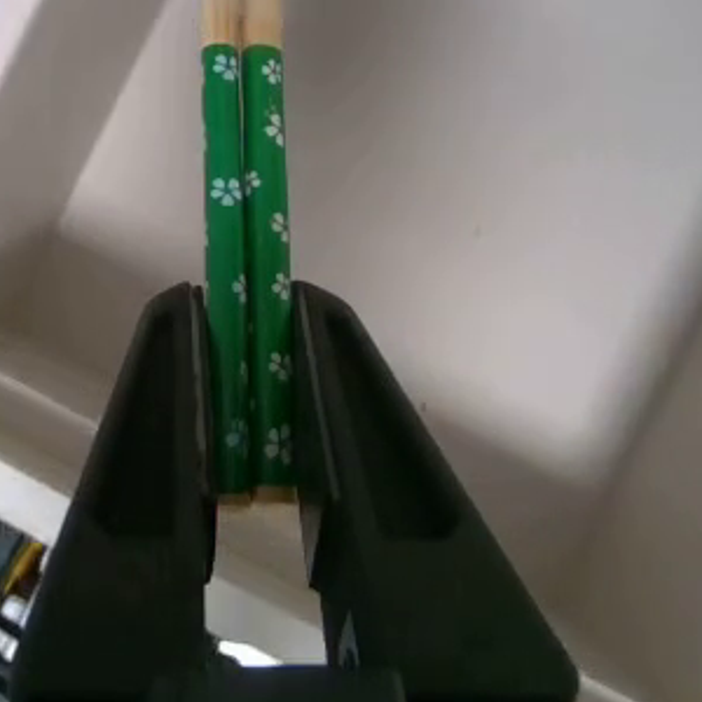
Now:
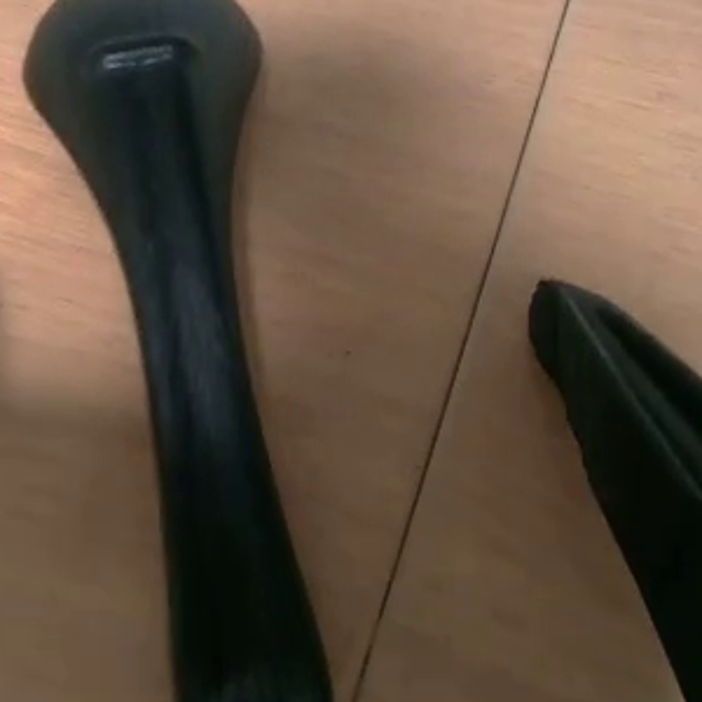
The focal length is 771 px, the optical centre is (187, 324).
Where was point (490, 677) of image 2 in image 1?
out of view
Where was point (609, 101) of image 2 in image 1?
out of view
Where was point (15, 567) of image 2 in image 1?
out of view
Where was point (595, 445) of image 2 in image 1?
on the gripper
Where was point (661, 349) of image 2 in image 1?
on the gripper
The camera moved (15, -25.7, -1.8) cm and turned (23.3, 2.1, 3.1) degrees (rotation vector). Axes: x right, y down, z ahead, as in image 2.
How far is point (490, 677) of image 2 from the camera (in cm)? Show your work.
Match in image 1: out of view, so can't triangulate
Estimated depth ~ 11.1 cm
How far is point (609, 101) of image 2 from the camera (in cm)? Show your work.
Match in image 1: out of view, so can't triangulate
Estimated depth ~ 14.7 cm
